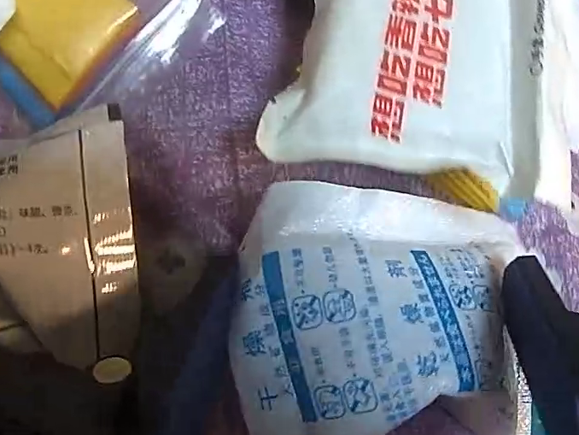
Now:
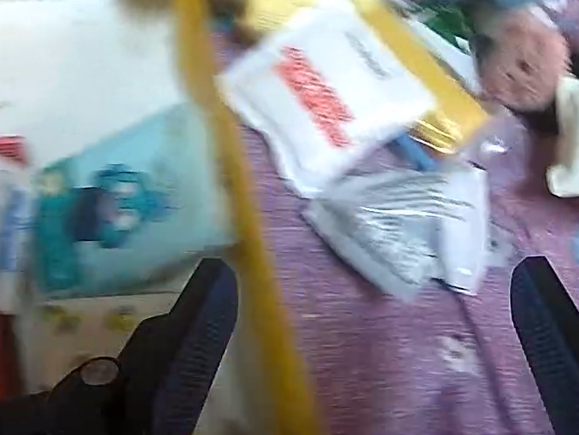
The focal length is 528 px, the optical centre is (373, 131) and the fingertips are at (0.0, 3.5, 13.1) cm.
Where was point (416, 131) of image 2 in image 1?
[15, 64]
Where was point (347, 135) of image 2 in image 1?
out of view
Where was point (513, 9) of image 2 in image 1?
out of view
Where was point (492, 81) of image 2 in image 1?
out of view
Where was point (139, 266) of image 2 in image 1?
out of view
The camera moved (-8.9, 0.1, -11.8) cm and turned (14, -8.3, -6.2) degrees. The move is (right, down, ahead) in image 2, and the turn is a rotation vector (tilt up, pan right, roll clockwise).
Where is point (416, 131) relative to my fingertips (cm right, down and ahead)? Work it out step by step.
Match in image 1: (15, 64)
Lens distortion: too large to triangulate
Depth ≈ 23.1 cm
Right of the camera = (x - centre x) * depth / focal length = (416 - 373) * 23.1 / 528 = 1.9 cm
Down from the camera = (y - centre y) * depth / focal length = (131 - 131) * 23.1 / 528 = 0.0 cm
Offset = (right, down, depth) - fingertips = (1.9, 0.0, 23.1) - (0.0, 3.5, 13.1) = (1.9, -3.5, 10.0) cm
Between the fingers? no
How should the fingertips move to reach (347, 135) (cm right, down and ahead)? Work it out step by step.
Match in image 1: out of view, so can't triangulate
Depth ≈ 22.1 cm
Right of the camera = (x - centre x) * depth / focal length = (347 - 373) * 22.1 / 528 = -1.1 cm
Down from the camera = (y - centre y) * depth / focal length = (135 - 131) * 22.1 / 528 = 0.2 cm
Offset = (right, down, depth) - fingertips = (-1.1, 0.2, 22.1) - (0.0, 3.5, 13.1) = (-1.1, -3.3, 9.0) cm
Between the fingers? no
